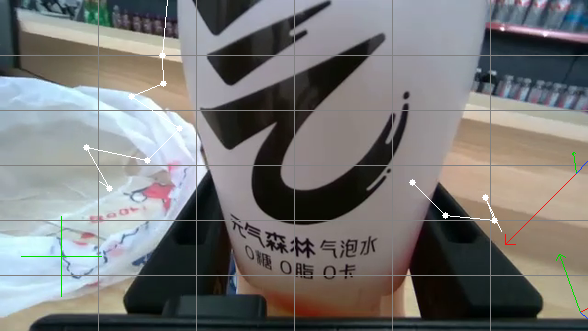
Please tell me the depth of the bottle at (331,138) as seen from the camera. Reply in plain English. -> 5.8 cm.
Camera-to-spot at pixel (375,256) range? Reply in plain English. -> Estimated at 7.6 cm.
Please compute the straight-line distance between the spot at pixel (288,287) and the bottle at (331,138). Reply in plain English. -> Somewhere around 4.5 cm.
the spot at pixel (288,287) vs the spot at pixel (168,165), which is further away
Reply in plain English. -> The spot at pixel (168,165), by depth.
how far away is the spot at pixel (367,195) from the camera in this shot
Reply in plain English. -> That's 6.5 cm.
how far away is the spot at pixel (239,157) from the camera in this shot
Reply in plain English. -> That's 6.5 cm.
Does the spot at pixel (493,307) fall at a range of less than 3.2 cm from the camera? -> No
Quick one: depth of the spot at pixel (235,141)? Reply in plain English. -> 6.3 cm, roughly.
